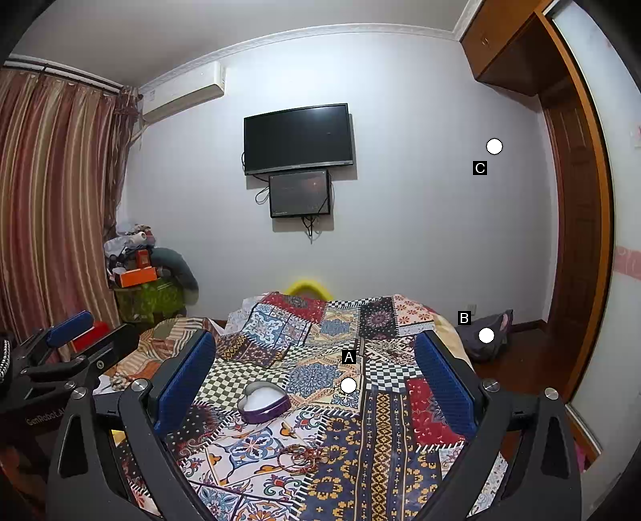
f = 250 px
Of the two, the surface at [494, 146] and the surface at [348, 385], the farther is the surface at [494, 146].
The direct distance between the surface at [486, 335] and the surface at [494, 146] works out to 134 cm.
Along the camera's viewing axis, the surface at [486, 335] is 127 cm out.
